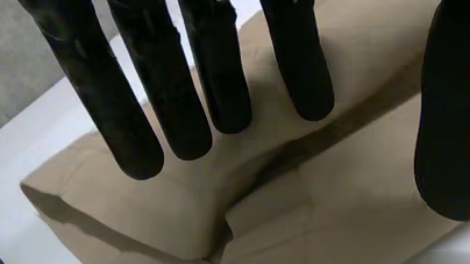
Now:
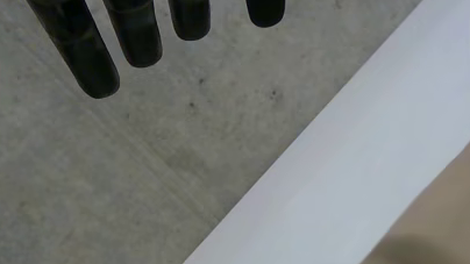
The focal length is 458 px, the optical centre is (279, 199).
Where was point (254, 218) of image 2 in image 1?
[56, 108]
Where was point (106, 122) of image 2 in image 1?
out of view
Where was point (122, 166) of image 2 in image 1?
out of view
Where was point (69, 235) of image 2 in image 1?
out of view
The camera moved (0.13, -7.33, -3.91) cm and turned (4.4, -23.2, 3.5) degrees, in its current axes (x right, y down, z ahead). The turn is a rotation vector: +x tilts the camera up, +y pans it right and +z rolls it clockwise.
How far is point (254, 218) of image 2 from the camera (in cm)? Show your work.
Match in image 1: (56, 108)
Lens distortion: small
With the camera's turn undone = (56, 108) rotated by (-4.4, 23.2, -3.5) degrees = (255, 159)
Parallax in y = 159 - 218 = -59 px
Pixels from centre = 159 - 199 = -40 px
Depth = (focal length × move down - pixels from centre × move ahead) / parallax = (458 × (-7.33) - (-40) × (-3.91)) / (-59) = (-3357.14 - 156.4) / (-59) = -3513.54 / (-59) = 59.6 cm
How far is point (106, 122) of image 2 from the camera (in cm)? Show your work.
Match in image 1: out of view, so can't triangulate
Depth ≈ 62.7 cm
